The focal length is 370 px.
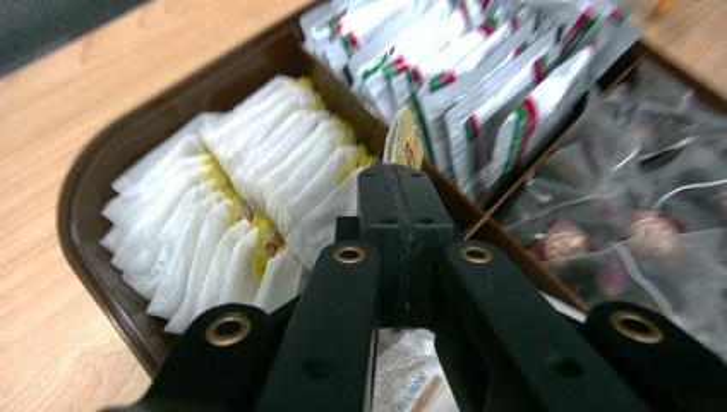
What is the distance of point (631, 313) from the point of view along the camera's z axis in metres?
0.062

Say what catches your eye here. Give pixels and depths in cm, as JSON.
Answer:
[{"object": "brown tray", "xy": [95, 172], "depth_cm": 14.4}]

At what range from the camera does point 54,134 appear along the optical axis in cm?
21.0

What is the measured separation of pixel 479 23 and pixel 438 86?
0.059 m

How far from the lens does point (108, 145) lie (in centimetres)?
14.6

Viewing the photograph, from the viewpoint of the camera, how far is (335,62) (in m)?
0.173

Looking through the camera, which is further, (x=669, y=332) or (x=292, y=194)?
(x=292, y=194)

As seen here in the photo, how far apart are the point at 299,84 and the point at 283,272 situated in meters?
0.094

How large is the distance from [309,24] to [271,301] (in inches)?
5.10

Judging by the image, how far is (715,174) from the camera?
0.519 feet

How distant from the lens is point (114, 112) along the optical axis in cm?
21.8

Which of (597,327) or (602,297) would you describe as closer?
(597,327)

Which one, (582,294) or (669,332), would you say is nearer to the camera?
(669,332)

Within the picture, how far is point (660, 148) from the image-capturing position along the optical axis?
16.9 cm

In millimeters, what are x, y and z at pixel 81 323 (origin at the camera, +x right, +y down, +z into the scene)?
(-134, 56, 175)

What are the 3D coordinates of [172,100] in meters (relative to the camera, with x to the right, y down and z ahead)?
(-0.081, -0.045, 0.157)

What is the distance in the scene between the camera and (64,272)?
183mm

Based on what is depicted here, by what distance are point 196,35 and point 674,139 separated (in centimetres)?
27.6
